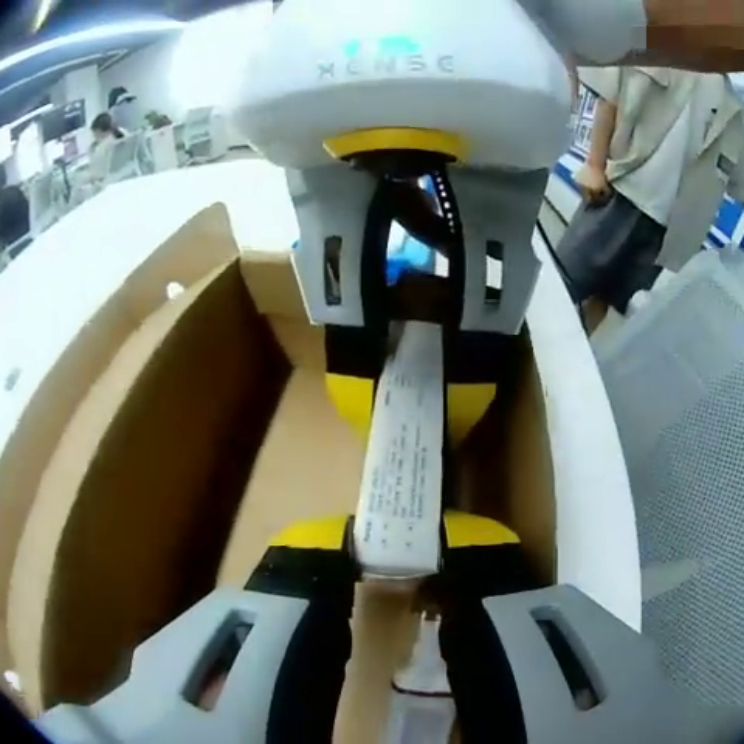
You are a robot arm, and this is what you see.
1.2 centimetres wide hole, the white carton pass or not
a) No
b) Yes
a
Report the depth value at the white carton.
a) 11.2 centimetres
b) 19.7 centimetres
a
